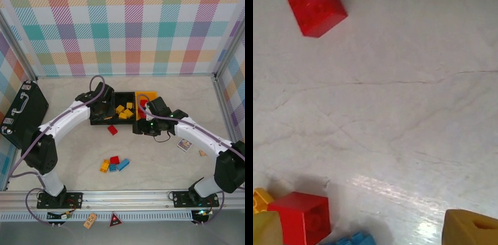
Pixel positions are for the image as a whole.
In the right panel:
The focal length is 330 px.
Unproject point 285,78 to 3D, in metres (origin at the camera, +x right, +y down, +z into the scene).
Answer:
(-0.077, -0.037, 0.274)

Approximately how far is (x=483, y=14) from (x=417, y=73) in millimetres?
54

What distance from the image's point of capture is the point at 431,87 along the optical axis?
0.216 meters

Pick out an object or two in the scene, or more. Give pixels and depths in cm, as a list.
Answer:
- yellow lego (257, 200): 28.1 cm

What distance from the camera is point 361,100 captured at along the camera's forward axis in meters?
0.242

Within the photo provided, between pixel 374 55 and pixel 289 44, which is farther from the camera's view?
pixel 289 44

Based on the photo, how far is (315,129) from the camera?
26.6 cm

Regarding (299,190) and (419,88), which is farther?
(299,190)

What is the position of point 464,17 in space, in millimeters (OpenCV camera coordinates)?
(54, -64, 199)

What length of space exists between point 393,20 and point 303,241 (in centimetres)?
17.5

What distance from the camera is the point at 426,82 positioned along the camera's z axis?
217mm

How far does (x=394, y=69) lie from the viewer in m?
0.226

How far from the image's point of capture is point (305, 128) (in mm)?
271

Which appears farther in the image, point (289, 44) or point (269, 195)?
point (269, 195)

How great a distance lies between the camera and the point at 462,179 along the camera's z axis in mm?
216

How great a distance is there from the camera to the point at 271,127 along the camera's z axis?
0.290 m

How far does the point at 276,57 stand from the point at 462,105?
6.38 inches

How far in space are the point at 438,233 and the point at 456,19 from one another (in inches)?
5.61
